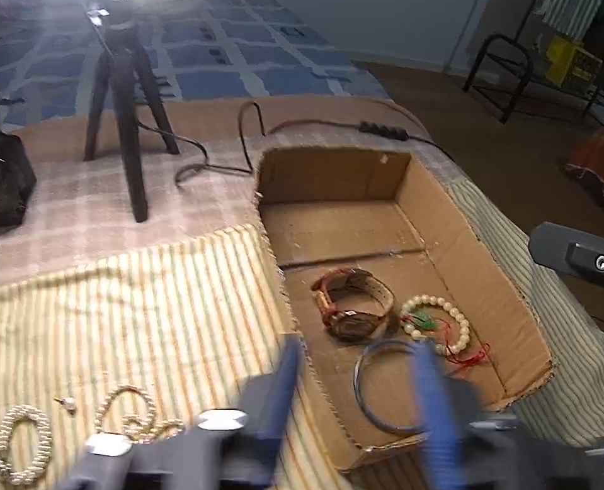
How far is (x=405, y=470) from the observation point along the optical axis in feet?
0.73

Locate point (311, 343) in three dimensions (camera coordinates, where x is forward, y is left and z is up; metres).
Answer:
(0.277, -0.006, -0.071)

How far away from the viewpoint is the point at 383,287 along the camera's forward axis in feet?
1.00

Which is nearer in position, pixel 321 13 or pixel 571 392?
pixel 571 392

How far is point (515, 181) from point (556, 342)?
1133 mm

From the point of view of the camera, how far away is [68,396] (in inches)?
8.51

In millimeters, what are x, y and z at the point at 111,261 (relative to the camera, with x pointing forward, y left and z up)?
(292, 158, -13)

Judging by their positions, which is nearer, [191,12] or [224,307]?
[224,307]

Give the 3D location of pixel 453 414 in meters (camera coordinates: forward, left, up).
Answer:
(0.075, -0.033, -0.038)

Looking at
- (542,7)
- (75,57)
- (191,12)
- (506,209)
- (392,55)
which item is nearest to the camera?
(75,57)

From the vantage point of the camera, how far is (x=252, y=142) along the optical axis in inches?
17.94

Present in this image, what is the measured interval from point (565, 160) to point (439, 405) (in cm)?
194.5

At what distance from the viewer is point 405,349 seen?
0.28m

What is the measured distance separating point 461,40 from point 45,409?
2.32 metres

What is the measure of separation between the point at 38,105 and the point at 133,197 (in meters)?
0.32

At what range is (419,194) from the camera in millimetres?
375

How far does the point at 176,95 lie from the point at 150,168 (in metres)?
0.21

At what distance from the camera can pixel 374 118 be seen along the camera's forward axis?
572 mm

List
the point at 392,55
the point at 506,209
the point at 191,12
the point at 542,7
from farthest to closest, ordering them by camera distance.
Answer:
the point at 392,55 > the point at 542,7 > the point at 506,209 > the point at 191,12

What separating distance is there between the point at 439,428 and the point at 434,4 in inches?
83.01

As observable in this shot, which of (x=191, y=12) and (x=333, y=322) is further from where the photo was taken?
(x=191, y=12)

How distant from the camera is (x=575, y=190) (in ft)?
4.37

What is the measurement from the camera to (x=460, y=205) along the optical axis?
43.5 cm
